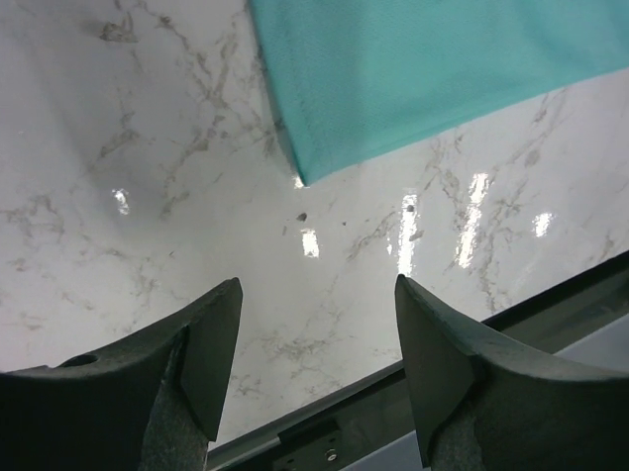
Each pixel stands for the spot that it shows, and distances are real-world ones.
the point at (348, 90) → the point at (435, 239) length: 129 mm.
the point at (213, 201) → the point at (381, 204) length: 95 mm.
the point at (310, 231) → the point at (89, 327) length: 118 mm.
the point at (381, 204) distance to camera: 220 mm.
